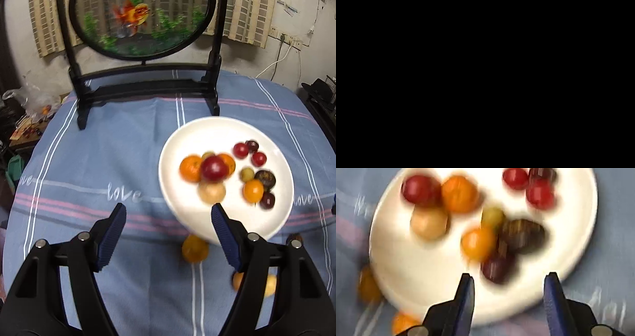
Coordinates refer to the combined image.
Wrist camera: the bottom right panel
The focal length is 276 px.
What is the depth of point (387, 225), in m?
0.313
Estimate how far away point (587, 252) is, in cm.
25.0
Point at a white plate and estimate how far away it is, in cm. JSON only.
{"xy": [572, 197], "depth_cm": 27.5}
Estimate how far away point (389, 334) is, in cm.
25.1
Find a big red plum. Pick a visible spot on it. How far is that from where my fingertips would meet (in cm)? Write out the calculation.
Where the fingertips would meet: at (512, 287), depth ≈ 12.9 cm
Big red plum: at (420, 189), depth ≈ 26.5 cm
Forward = object depth − fingertip depth = 26.5 − 12.9 = 13.6 cm
Right of the fingertips ≈ -9.0 cm
Down from the fingertips ≈ -5.9 cm
Distance = √(forward² + right² + down²) = √(13.6² + (-9.0)² + (-5.9)²) = 17.3 cm
